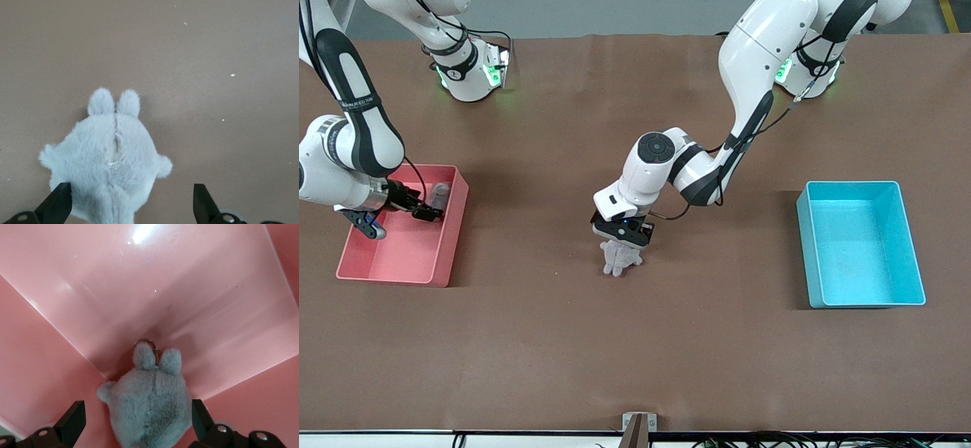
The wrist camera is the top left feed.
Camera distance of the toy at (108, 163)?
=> 14.6 centimetres
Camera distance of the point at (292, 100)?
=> 26.0 centimetres
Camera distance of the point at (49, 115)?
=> 20.0 centimetres
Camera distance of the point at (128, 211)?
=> 14.2 centimetres
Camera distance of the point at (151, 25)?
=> 23.6 centimetres
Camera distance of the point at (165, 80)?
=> 23.0 centimetres
